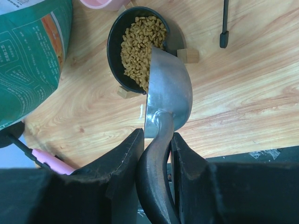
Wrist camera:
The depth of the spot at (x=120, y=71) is 348 millimetres.
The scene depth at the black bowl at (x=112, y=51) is 342 millimetres.
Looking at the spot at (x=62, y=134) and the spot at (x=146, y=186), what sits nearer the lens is the spot at (x=146, y=186).
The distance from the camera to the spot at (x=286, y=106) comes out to 249 millimetres.
